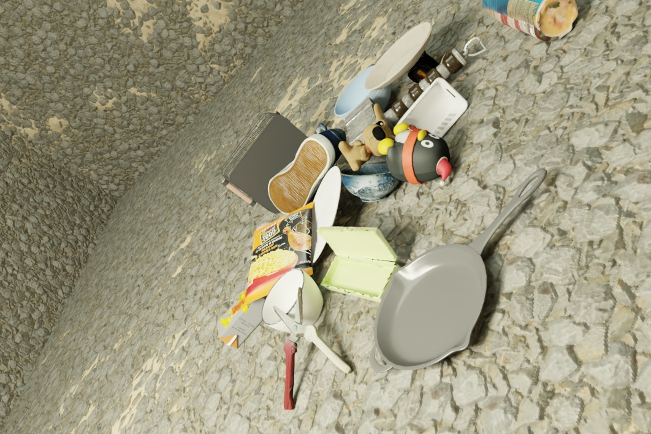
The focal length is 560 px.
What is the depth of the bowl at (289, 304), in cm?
101.9
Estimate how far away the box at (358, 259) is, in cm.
95.5
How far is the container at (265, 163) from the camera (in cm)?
144.6
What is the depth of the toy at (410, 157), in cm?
96.5
